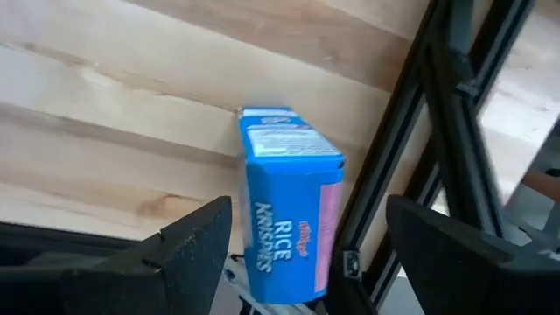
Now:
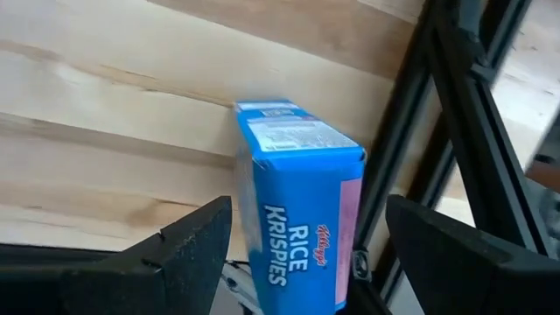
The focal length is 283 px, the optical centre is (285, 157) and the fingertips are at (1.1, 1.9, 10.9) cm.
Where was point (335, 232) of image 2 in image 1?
[315, 228]
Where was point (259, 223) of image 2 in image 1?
[250, 218]
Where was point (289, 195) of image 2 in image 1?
[276, 195]
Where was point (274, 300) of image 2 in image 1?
[261, 285]
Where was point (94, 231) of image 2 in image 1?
[109, 219]
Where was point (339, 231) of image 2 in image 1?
[318, 227]
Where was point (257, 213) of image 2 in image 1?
[249, 208]
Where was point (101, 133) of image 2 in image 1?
[118, 131]
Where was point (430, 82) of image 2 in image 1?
[423, 96]
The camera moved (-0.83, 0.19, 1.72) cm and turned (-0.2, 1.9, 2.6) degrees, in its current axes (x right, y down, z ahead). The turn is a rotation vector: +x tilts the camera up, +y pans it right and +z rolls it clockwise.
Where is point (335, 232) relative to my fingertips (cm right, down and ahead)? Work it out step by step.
In image 1: (315, 228)
Lens distortion: small
Corrected for the turn = (315, 228) rotated by (0.2, -1.9, -2.6) degrees = (309, 226)
Disparity in x = 309 − 335 = -26 px
Pixels from centre = 309 − 285 = 24 px
Depth = (focal length × move right − pixels from centre × move ahead) / disparity = (283 × (-0.83) − 24 × 1.72) / (-26) = (-234.89 − 41.28) / (-26) = -276.17 / (-26) = 10.6 cm
Right of the camera = (x − centre x) × depth / focal length = (335 − 285) × 10.6 / 283 = 1.9 cm
Down from the camera = (y − centre y) × depth / focal length = (232 − 157) × 10.6 / 283 = 2.8 cm
From the fingertips = (right, down, depth) − fingertips = (1.9, 2.8, 10.6) − (1.1, 1.9, 10.9) = (0.8, 0.9, -0.3) cm
Would closing now pinch that exact spot? yes
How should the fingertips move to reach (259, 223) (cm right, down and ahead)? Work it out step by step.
In image 1: (250, 218)
Lens distortion: small
Corrected for the turn = (250, 218) rotated by (0.2, -1.9, -2.6) degrees = (243, 219)
Disparity in x = 243 − 259 = -16 px
Pixels from centre = 243 − 285 = -42 px
Depth = (focal length × move right − pixels from centre × move ahead) / disparity = (283 × (-0.83) − (-42) × 1.72) / (-16) = (-234.89 − (-72.24)) / (-16) = -162.65 / (-16) = 10.2 cm
Right of the camera = (x − centre x) × depth / focal length = (259 − 285) × 10.2 / 283 = -0.9 cm
Down from the camera = (y − centre y) × depth / focal length = (223 − 157) × 10.2 / 283 = 2.4 cm
From the fingertips = (right, down, depth) − fingertips = (-0.9, 2.4, 10.2) − (1.1, 1.9, 10.9) = (-2.0, 0.5, -0.7) cm
Would closing now pinch that exact spot? maybe
